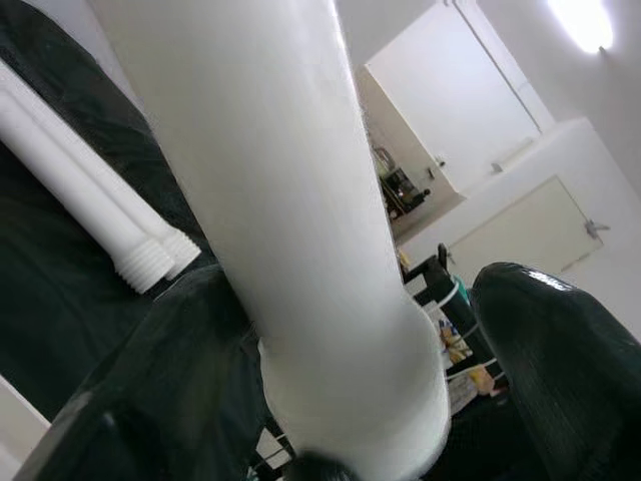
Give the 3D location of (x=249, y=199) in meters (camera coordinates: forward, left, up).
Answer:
(0.067, 0.012, 0.006)

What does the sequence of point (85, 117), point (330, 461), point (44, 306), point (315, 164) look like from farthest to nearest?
point (85, 117), point (44, 306), point (330, 461), point (315, 164)

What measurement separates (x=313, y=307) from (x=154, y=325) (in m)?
0.028

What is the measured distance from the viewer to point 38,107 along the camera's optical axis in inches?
15.42

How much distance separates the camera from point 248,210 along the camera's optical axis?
68 millimetres

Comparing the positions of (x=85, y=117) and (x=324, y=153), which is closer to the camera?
(x=324, y=153)

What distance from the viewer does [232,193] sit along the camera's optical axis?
0.067 m

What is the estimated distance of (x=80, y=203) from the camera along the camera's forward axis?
1.224ft

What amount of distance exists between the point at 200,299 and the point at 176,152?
0.026m

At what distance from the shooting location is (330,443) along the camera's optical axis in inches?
3.47

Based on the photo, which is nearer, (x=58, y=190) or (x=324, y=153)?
(x=324, y=153)

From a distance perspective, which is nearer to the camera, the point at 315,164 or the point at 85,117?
the point at 315,164

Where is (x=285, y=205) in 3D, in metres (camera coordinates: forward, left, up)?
(0.067, 0.006, 0.006)

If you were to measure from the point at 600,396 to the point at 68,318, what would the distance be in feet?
1.135

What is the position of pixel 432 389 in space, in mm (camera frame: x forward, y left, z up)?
(94, -25, -35)

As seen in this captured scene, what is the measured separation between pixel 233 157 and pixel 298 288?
0.085ft

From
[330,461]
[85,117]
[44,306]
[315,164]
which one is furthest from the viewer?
[85,117]

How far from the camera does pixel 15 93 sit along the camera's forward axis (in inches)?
14.95

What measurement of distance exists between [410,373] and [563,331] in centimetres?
3.2

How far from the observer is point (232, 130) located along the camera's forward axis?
62mm

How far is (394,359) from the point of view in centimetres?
8.4

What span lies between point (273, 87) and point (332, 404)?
6.3 centimetres

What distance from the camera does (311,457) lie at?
91 mm
